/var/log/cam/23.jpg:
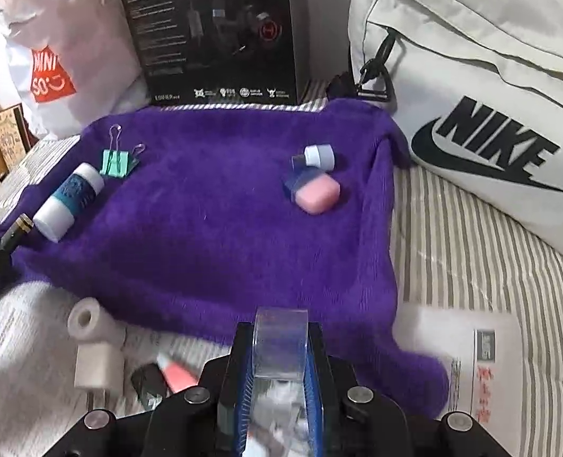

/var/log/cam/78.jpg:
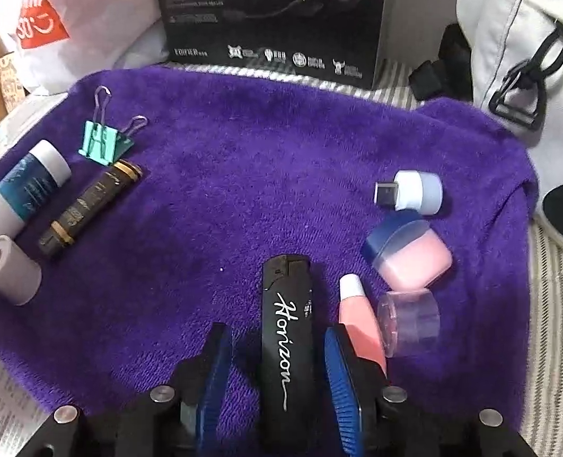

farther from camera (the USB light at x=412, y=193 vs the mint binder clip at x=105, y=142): The mint binder clip
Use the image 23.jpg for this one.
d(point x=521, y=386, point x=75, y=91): 52.9cm
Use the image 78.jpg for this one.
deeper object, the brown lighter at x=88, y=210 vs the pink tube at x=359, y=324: The brown lighter
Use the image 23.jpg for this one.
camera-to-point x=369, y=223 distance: 20.6cm
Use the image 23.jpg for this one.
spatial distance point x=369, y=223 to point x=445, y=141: 10.3cm
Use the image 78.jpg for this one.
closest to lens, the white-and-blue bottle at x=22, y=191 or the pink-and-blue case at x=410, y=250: The pink-and-blue case
